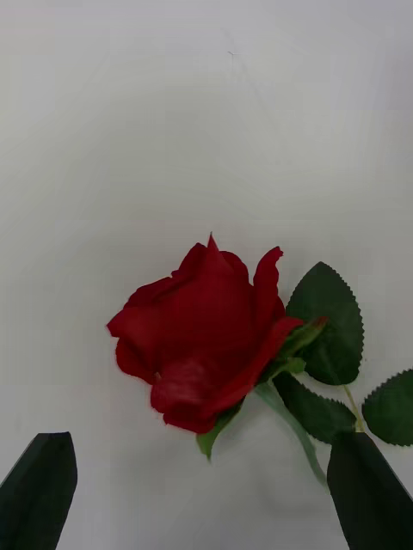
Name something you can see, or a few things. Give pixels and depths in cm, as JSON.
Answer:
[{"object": "rose", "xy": [203, 345], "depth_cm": 12.6}]

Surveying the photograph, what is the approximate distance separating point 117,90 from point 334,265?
0.173 meters

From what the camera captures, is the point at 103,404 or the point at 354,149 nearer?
the point at 103,404

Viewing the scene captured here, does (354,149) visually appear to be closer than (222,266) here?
No

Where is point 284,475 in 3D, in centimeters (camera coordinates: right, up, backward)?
(4.3, -10.8, -17.9)

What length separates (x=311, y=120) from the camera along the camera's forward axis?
0.765 ft

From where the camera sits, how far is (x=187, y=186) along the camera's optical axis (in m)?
0.202

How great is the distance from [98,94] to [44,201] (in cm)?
7.6

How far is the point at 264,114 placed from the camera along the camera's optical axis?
22.5 cm

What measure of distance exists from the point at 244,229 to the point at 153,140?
0.077 metres

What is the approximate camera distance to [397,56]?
0.266m

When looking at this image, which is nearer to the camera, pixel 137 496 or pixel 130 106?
pixel 137 496

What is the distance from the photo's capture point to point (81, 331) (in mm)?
172

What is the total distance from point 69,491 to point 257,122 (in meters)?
0.221

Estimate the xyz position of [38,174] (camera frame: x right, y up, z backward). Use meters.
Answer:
(-0.091, 0.056, -0.184)

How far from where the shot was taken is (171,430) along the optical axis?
6.75 inches

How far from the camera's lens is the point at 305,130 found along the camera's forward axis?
230 mm

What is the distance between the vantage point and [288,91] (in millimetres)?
234
